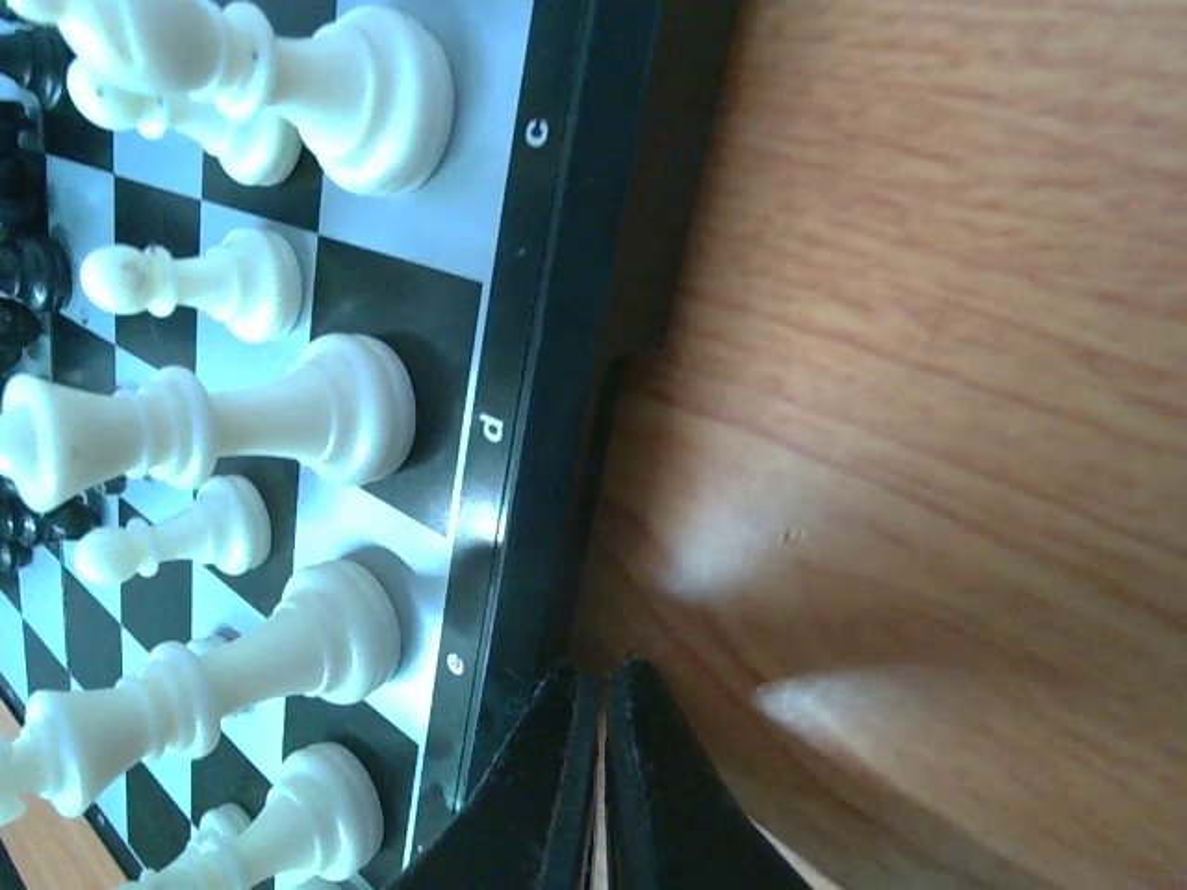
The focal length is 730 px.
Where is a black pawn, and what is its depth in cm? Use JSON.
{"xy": [34, 264], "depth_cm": 15.3}
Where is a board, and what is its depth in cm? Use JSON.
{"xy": [522, 273], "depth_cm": 8.0}
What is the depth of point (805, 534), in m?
0.08
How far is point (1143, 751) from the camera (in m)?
0.06
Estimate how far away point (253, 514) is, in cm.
12.1
